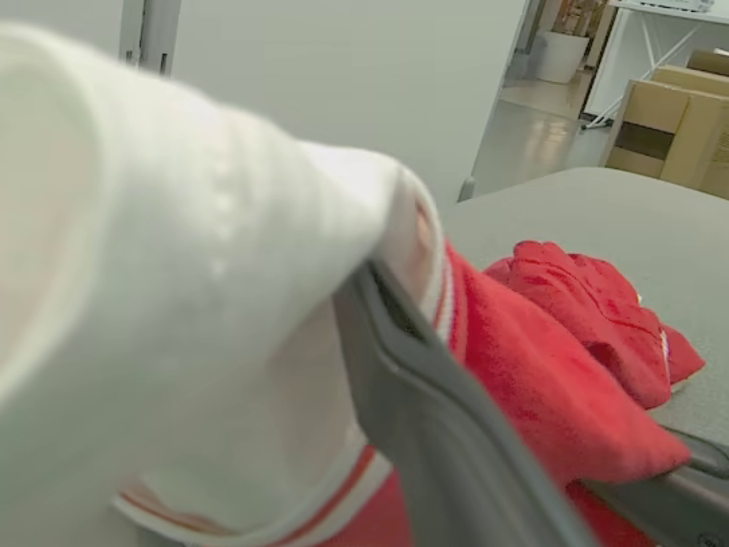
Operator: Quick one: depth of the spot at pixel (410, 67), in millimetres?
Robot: 1188
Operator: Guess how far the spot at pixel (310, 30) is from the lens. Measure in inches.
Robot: 36.2
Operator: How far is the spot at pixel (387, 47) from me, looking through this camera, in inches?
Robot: 43.4
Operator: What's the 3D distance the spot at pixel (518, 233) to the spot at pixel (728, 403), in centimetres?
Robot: 31.7
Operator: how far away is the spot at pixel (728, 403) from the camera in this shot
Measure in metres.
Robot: 0.578
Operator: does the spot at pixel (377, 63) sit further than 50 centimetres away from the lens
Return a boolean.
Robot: true
